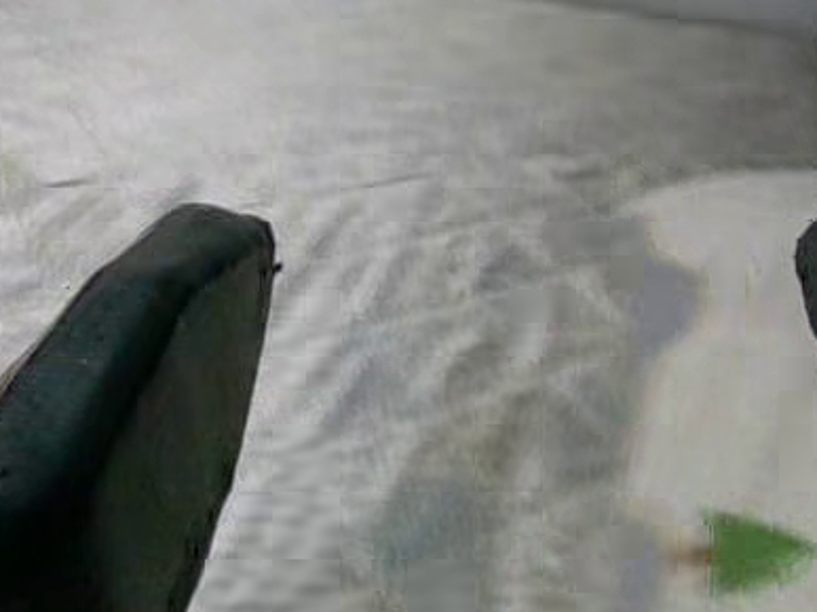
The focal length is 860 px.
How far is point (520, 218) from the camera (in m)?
0.817
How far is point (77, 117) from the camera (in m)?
0.898
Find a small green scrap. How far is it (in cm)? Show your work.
Pixel: (754, 547)
Opposite edges: (762, 521), (765, 587)
Size in the image = √((765 − 762)² + (587 − 521)²) = 66 px
Physical size ≈ 2.8 cm
Depth = focal length × physical size ÷ size in the image = 860 × 2.8 ÷ 66 = 36.5 cm
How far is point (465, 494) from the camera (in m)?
0.530
